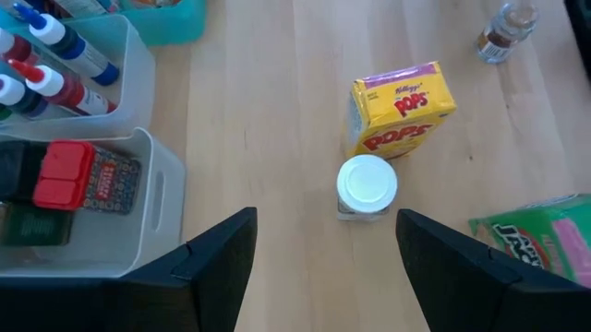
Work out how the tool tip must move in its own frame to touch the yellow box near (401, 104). 6.4 centimeters to the right, 2.5 centimeters up, 12.4 centimeters forward
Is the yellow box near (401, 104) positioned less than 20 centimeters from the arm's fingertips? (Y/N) Y
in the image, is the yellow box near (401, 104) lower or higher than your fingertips higher
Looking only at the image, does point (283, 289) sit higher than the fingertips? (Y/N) N
